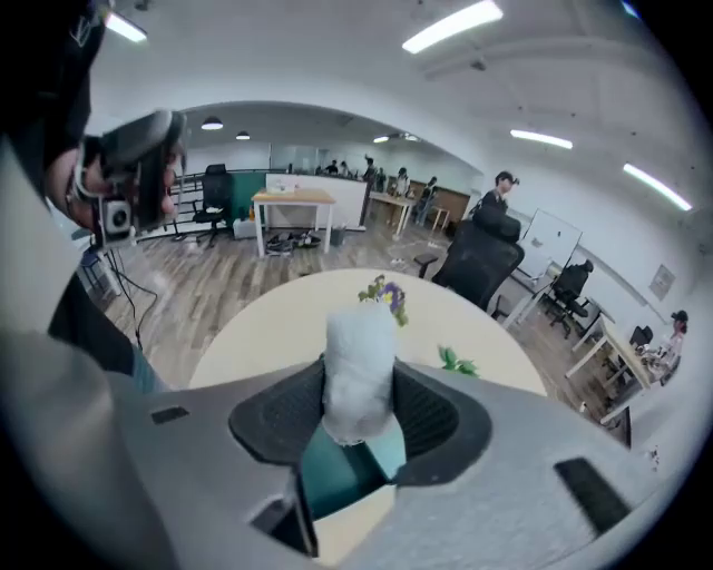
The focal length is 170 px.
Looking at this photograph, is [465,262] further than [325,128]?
No

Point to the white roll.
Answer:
(360,374)

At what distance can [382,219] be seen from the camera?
4.796 metres

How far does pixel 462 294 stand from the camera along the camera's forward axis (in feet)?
3.791

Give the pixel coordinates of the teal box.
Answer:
(345, 473)

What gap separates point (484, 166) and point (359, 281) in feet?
18.333

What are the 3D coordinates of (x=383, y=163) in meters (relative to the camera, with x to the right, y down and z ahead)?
(0.938, -4.314, 5.304)

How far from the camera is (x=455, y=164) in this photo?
14.063 ft

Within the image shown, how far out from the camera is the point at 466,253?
3.629ft

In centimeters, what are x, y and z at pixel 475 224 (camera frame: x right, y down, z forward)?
(84.9, -41.8, 103.6)

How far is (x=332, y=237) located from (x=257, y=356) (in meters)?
2.592

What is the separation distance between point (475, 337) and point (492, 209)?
3.207 feet

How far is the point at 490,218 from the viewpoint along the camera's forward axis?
941mm

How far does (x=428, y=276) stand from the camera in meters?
2.460

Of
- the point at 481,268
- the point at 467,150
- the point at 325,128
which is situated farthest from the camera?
the point at 325,128

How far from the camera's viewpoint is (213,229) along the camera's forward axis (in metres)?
2.422

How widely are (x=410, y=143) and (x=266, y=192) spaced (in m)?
5.649

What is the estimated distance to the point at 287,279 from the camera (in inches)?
72.27

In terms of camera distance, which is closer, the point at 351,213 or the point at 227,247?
the point at 227,247
